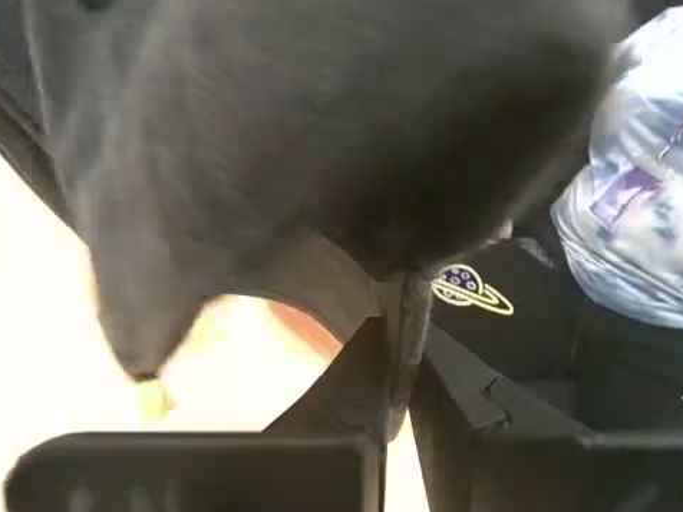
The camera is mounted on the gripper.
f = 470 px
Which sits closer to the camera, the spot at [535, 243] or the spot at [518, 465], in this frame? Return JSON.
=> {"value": "spot at [518, 465]"}
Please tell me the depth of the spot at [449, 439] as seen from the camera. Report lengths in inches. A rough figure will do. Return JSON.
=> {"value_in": 3}
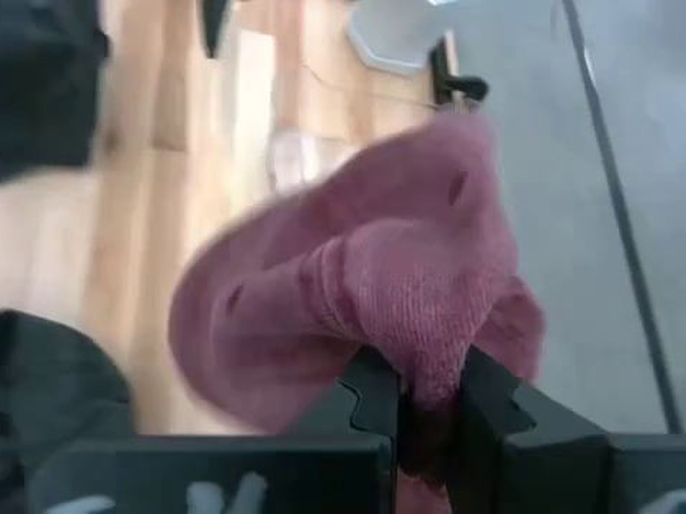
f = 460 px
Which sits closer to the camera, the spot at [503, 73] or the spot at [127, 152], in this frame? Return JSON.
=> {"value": "spot at [127, 152]"}
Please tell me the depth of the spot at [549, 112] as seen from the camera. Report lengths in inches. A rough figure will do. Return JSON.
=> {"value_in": 82}
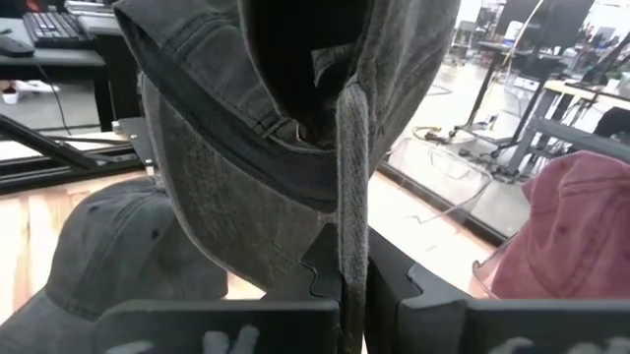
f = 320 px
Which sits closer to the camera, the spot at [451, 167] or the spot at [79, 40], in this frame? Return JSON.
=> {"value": "spot at [451, 167]"}
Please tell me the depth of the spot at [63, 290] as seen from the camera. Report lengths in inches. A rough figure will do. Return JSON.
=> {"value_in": 11}
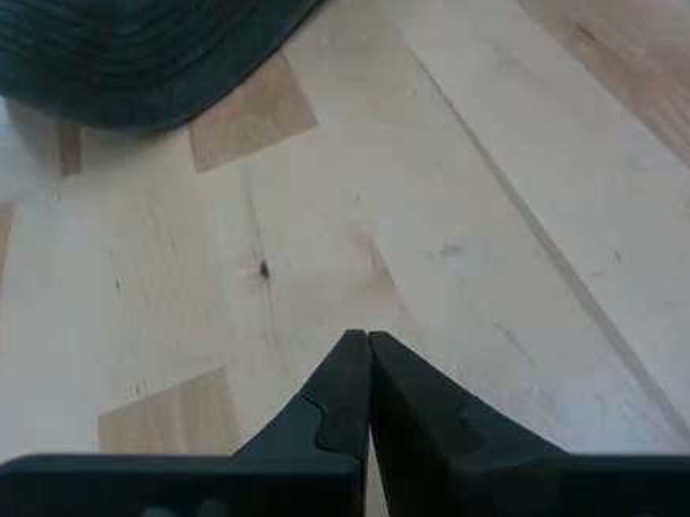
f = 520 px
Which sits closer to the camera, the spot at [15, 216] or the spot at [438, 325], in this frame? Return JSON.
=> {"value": "spot at [438, 325]"}
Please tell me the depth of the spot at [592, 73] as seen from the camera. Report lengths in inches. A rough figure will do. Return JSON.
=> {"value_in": 7}
